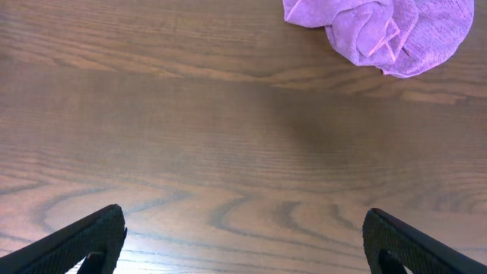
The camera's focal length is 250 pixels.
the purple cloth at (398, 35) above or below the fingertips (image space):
above
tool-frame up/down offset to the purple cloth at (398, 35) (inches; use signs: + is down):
-2.2
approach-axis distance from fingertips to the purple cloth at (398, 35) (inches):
14.3
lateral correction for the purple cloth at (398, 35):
right
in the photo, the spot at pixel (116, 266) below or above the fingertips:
below
